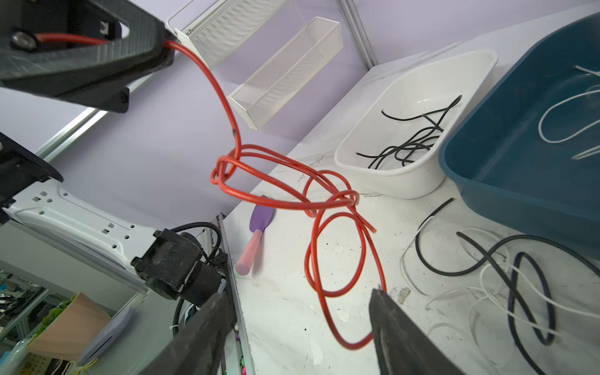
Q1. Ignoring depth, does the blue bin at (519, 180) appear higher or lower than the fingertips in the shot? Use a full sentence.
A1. The blue bin at (519, 180) is higher in the shot.

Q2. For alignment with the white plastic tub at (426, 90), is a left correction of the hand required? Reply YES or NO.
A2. NO.

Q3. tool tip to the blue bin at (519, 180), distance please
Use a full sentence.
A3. The Euclidean distance from the gripper fingertips to the blue bin at (519, 180) is 26.9 cm.

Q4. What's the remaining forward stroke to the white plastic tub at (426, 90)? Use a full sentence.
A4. Measured along the approach axis, the fingertips are short of the white plastic tub at (426, 90) by 36.0 cm.

